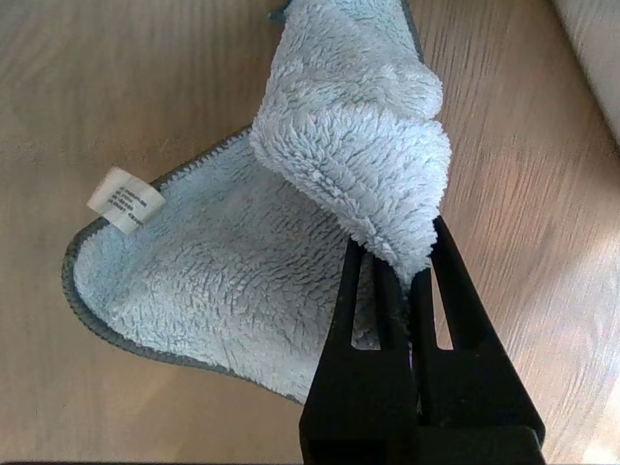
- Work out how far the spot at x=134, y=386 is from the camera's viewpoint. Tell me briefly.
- 27.8 centimetres, roughly.
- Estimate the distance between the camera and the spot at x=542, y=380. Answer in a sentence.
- The camera is 47.9 centimetres from the spot at x=542, y=380.
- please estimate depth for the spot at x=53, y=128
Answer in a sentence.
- I'd estimate 21.5 centimetres.
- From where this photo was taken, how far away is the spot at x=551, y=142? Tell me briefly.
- Around 35.1 centimetres.
